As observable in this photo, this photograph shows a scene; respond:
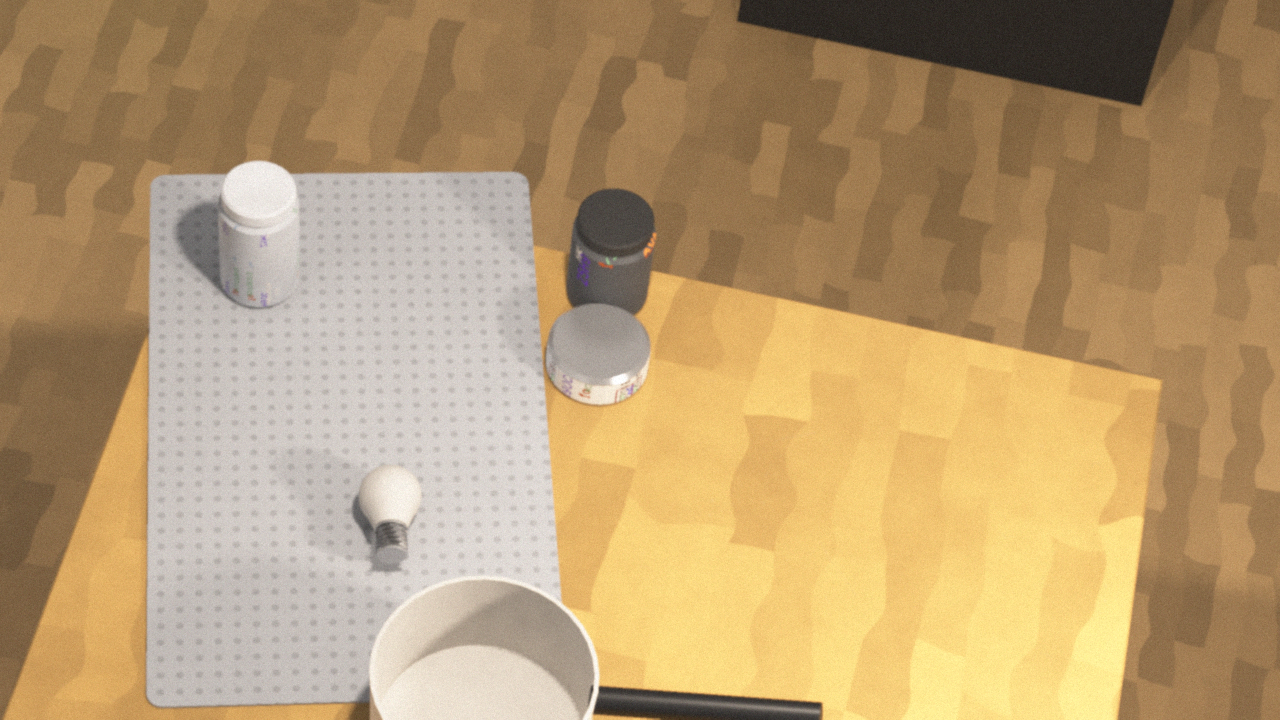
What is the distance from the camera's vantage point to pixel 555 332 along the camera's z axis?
270.9 cm

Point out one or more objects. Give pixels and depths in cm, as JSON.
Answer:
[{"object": "can", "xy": [598, 353], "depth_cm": 270.0}]

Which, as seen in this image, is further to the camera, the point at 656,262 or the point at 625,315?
the point at 656,262

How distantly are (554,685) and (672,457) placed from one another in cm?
24.3

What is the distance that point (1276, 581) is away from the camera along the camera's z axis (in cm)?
343.8

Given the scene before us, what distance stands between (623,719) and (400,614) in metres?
0.200

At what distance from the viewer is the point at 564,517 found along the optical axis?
2.643 m

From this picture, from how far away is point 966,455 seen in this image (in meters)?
2.714

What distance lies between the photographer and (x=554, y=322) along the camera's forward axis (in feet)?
8.923

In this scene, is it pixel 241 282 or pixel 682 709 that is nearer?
pixel 682 709

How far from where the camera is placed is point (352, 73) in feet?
12.285

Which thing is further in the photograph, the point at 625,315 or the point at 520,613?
the point at 625,315

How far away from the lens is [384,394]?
2697 mm

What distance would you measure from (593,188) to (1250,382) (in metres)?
0.754

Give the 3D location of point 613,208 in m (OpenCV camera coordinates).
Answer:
(-0.022, -0.124, 2.704)

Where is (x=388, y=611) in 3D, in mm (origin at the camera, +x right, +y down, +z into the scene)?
(-197, 197, 2574)

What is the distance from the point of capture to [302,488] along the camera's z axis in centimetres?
263.5

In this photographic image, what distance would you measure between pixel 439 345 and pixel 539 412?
0.345ft
